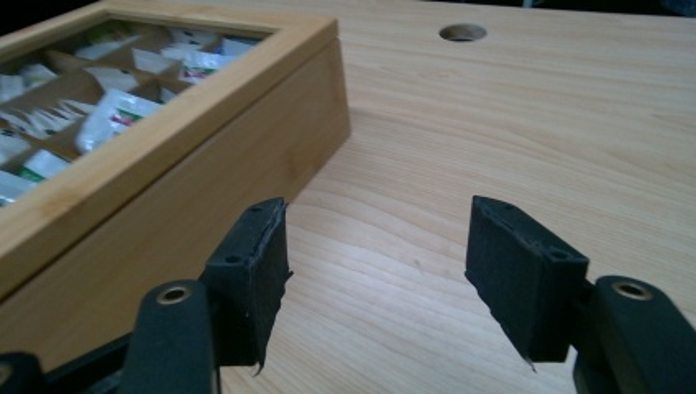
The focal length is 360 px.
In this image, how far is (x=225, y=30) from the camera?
9.55 inches

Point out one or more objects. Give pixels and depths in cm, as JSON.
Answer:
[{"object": "box", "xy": [206, 155], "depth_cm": 16.0}]

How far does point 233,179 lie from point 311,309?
0.08 meters

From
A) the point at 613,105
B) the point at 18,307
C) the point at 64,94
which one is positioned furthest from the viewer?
the point at 613,105

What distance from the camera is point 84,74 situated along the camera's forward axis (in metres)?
0.23

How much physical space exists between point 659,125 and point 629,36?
0.15 m

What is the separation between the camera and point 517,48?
346 mm

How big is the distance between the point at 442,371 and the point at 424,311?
0.03m

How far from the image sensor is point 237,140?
17.4 cm

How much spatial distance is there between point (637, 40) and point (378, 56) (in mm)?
242

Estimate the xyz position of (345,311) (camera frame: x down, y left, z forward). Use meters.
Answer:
(0.056, 0.001, 0.175)

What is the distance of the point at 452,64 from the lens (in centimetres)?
33.6

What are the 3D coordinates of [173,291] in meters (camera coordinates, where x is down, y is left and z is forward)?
(0.018, 0.032, 0.066)

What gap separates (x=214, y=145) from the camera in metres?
0.16

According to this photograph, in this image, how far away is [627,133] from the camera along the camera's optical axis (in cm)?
24.1

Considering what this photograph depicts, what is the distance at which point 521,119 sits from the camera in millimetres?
266

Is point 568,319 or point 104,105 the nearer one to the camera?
point 568,319

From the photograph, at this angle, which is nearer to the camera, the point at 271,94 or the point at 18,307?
the point at 18,307
